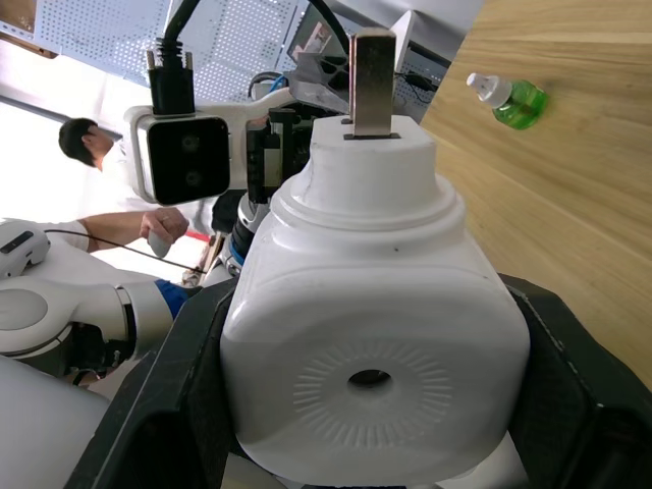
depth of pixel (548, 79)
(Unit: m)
0.410 metres from the camera.
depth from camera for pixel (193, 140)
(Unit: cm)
Close to 19.6 centimetres.
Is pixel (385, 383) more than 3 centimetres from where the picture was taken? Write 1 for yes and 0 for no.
1
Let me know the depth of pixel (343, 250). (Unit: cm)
Estimated at 6.6 centimetres.
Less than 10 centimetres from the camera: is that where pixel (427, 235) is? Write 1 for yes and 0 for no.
1
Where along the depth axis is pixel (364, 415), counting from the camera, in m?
The camera is 0.076 metres from pixel (364, 415).
